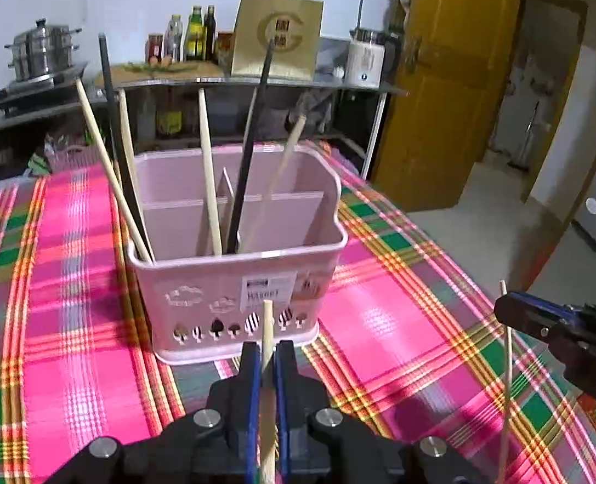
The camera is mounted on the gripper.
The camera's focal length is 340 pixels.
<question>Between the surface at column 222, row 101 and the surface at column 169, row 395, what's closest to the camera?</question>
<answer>surface at column 169, row 395</answer>
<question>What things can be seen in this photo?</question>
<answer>A pink holder with light and dark sticks, a table with a cloth, two grippers, bottles, a steel pot, a box or bag, a white appliance and a door.</answer>
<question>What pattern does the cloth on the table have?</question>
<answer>Multicolored plaid</answer>
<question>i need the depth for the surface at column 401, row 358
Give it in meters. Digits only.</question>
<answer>0.292</answer>
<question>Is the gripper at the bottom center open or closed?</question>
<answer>Closed on a stick</answer>
